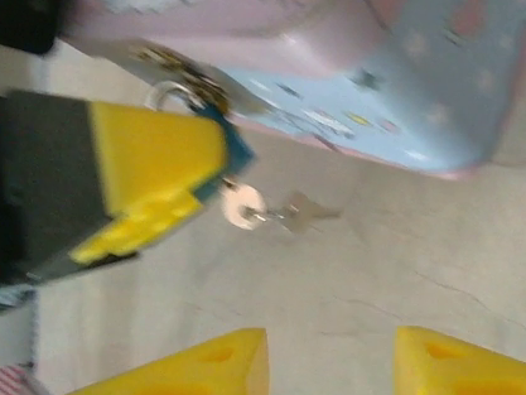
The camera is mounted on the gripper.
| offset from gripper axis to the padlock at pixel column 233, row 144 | Left: 30 mm / up: 8 mm |
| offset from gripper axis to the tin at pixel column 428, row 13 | Right: 22 mm / up: 54 mm |
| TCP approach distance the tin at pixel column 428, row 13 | 45 mm |
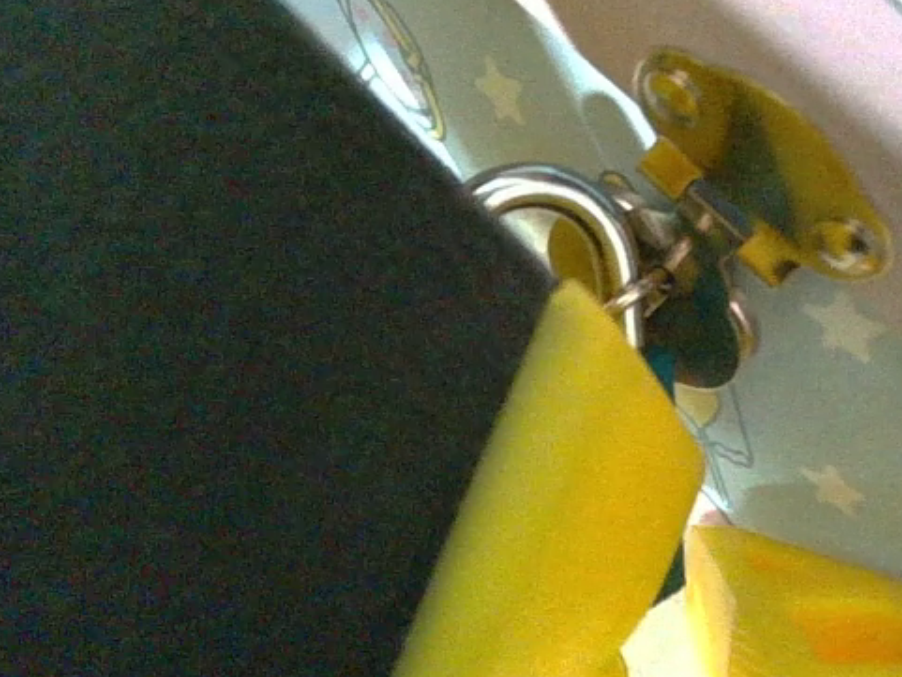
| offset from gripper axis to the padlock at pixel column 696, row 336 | Right: 16 mm / up: 29 mm |
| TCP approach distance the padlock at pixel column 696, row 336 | 7 mm |
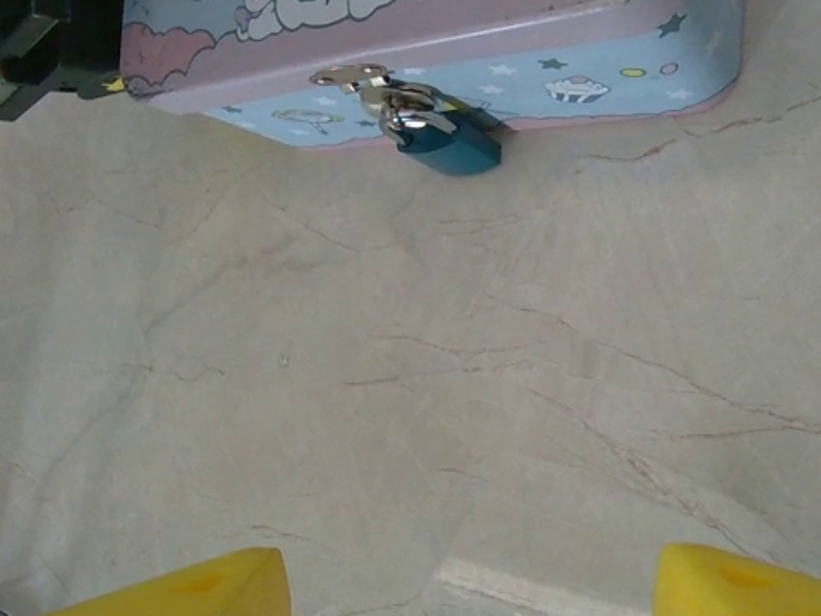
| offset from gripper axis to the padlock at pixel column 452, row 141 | Left: 4 mm / up: 33 mm |
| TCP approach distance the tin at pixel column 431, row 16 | 95 mm |
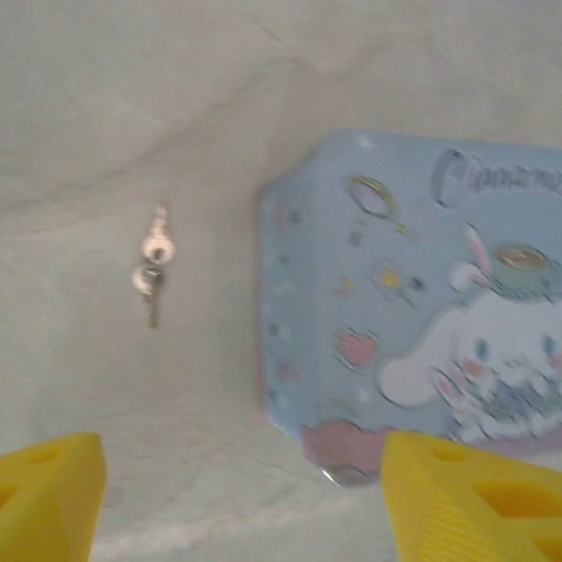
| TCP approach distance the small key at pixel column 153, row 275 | 130 mm |
